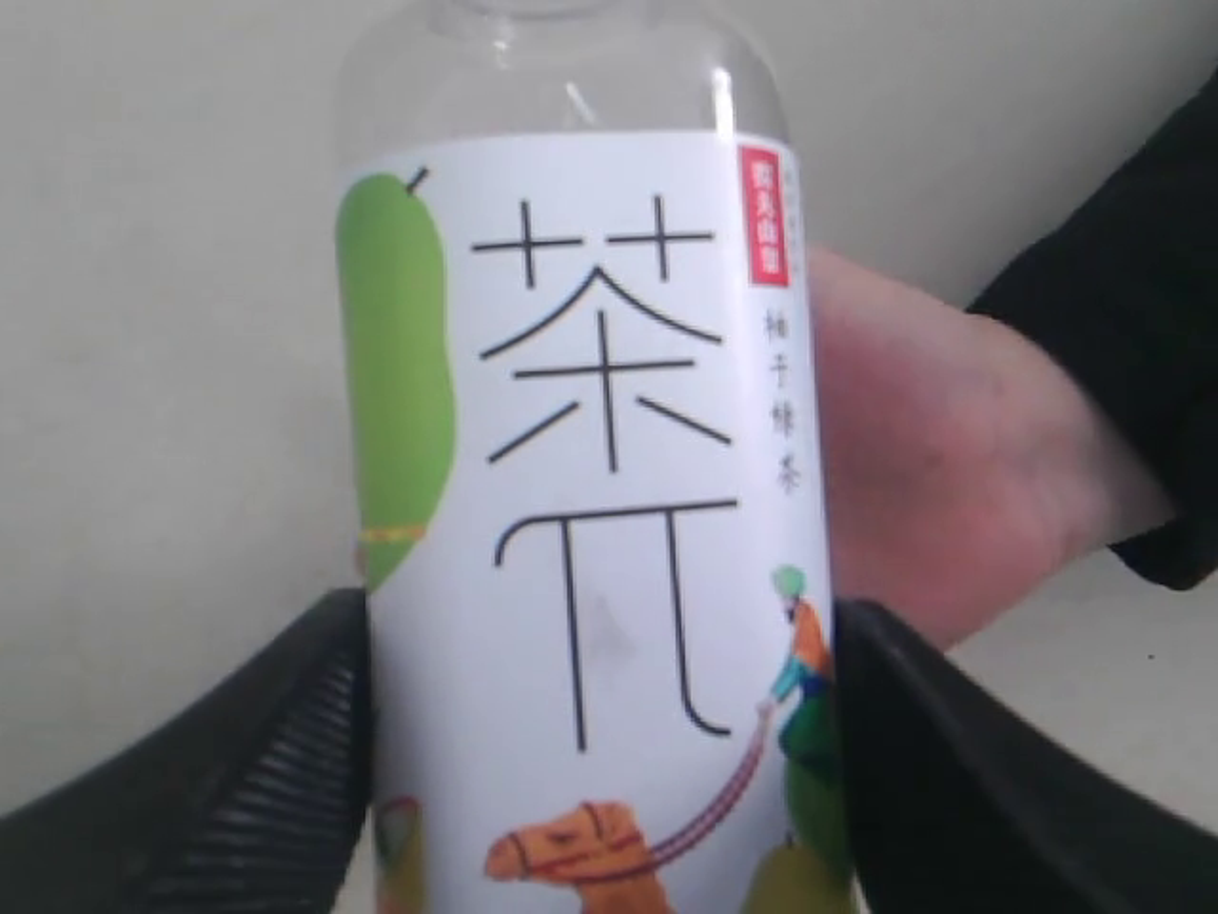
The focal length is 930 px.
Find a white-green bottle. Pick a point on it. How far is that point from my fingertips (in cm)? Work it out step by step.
Where the fingertips would meet: pixel (618, 664), depth ≈ 12.0 cm
White-green bottle: pixel (573, 277), depth ≈ 10.5 cm
Ahead = object depth − fingertip depth = 10.5 − 12.0 = -1.5 cm
Right of the fingertips ≈ -0.5 cm
Down from the fingertips ≈ -4.7 cm
Distance = √(ahead² + right² + down²) = √((-1.5)² + (-0.5)² + (-4.7)²) = 5.0 cm
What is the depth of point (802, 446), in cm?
11.3
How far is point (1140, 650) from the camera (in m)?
0.306
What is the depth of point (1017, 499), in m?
0.194
